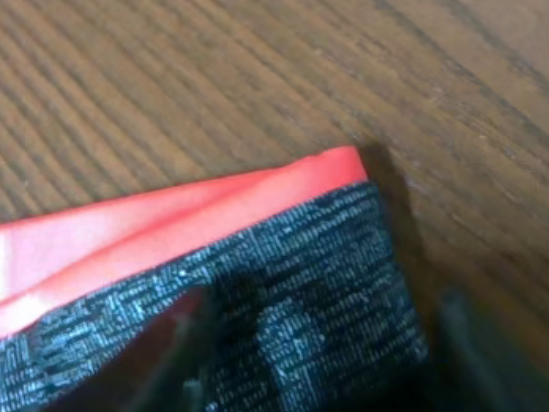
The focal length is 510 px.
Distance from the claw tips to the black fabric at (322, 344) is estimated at 0.6 cm.
